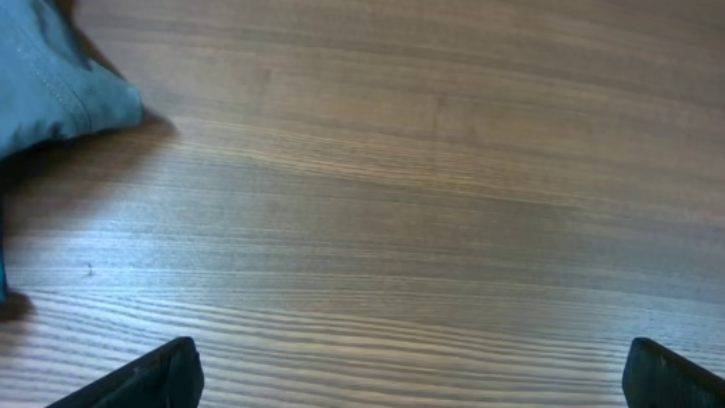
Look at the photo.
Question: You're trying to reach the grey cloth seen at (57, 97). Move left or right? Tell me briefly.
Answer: To center on the grey cloth seen at (57, 97), the arm must translate left.

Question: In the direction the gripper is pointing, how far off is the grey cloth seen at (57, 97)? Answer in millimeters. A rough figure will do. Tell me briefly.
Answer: The axial distance from the jaws to the grey cloth seen at (57, 97) is 231 mm.

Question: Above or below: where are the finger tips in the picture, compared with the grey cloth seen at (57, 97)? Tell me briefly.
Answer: In the picture, the finger tips are below the grey cloth seen at (57, 97).

